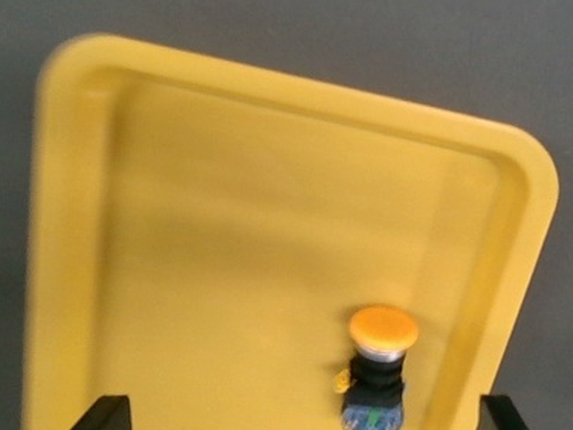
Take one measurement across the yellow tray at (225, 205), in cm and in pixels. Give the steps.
True size ~ 26.6 cm
Opposite edges: (31, 276), (492, 379)
Apparent size = sqrt((492 - 31)**2 + (379 - 276)**2) = 472 px
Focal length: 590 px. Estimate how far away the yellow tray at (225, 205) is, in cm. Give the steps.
Depth = focal length * true size / apparent size = 590 * 26.6 / 472 = 33.2 cm
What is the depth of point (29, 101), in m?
0.327
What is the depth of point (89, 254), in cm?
34.4
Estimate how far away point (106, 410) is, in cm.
14.0
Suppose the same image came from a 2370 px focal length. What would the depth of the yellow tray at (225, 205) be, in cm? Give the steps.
Depth = focal length * true size / apparent size = 2370 * 26.6 / 472 = 133.6 cm
